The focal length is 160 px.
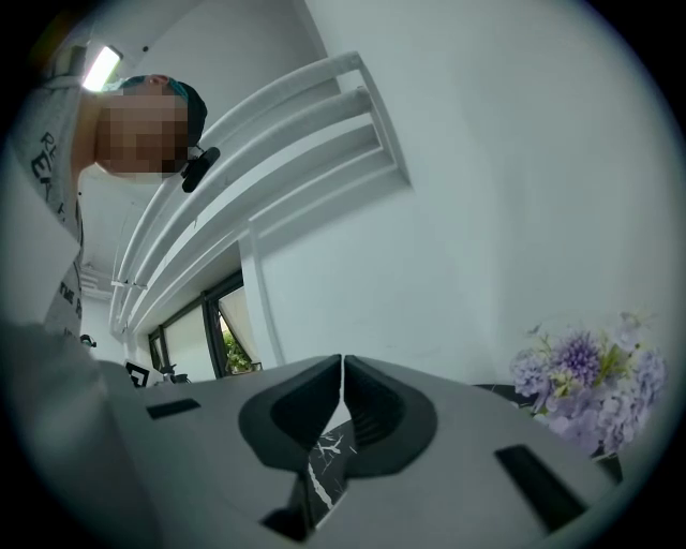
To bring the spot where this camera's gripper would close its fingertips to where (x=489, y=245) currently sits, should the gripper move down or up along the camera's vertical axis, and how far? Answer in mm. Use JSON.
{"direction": "up", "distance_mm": 136}

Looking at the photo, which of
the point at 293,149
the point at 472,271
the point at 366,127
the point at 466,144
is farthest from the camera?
the point at 293,149

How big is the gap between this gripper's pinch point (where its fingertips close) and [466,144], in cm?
52.1

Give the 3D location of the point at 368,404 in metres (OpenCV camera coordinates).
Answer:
(0.014, 0.075, 0.077)

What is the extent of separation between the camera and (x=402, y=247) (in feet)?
2.295

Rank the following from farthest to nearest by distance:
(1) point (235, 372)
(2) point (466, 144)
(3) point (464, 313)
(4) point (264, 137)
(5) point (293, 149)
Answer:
1. (1) point (235, 372)
2. (5) point (293, 149)
3. (4) point (264, 137)
4. (3) point (464, 313)
5. (2) point (466, 144)

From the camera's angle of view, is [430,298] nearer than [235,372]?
Yes

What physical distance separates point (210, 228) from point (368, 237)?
3.868 ft

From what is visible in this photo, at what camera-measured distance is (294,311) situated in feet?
2.586

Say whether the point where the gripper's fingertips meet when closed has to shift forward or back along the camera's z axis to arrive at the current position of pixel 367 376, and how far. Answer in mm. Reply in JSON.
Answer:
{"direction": "back", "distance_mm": 29}

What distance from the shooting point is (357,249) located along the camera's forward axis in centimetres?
75.8

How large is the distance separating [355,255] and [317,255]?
7.66 inches

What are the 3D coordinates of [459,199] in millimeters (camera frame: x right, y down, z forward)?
(371, -237, 429)

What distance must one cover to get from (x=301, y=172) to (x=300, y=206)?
0.248 m

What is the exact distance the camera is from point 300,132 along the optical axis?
0.664 meters

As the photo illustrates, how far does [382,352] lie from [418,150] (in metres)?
0.834

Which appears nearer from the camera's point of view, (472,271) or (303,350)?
(472,271)

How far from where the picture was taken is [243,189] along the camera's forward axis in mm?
872

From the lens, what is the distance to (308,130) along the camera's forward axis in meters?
0.666

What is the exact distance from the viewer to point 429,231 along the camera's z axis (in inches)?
26.68

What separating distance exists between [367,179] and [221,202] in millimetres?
994

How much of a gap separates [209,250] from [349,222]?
3.670 ft

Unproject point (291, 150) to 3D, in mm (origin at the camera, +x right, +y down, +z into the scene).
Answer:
(-324, -754, 826)

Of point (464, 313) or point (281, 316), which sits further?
point (281, 316)

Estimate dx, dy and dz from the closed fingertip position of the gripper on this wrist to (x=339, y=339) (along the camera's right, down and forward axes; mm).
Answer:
(-14, 246, 594)

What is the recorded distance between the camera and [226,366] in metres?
1.223

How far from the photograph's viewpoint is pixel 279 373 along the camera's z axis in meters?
0.074
